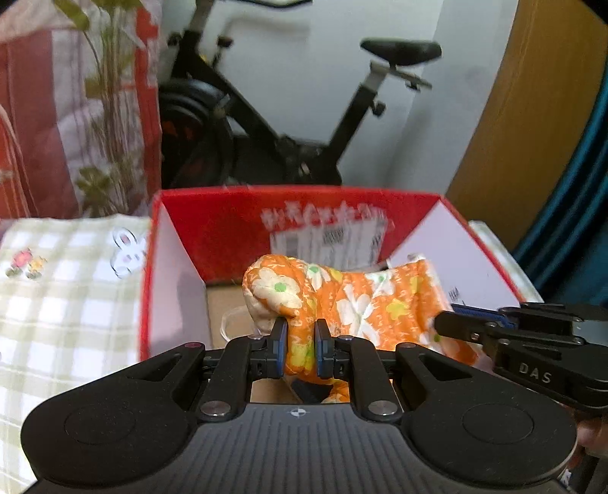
1. between the spot at pixel (253,221) and the spot at pixel (73,164) which is further from camera
The spot at pixel (73,164).
2. between the spot at pixel (227,30) and the spot at pixel (396,211) which is further from camera
The spot at pixel (227,30).
3. between the spot at pixel (96,84) and the spot at pixel (256,56) which is further from camera
The spot at pixel (256,56).
4. How far is the spot at pixel (73,164) from the spot at pixel (396,211), in millimeters? A rough figure will do.
Approximately 627 mm.
5. Check: the spot at pixel (263,79) nearer than 600 mm to camera?
No.
6. The spot at pixel (253,221) to the spot at pixel (256,56), how far, in millimeters? A rough figure will do.
Approximately 1018 mm.
7. How long would a straight line from the spot at pixel (263,79) to the spot at pixel (96,84) be, in millimeters? A rough figure will do.
Approximately 727 mm.
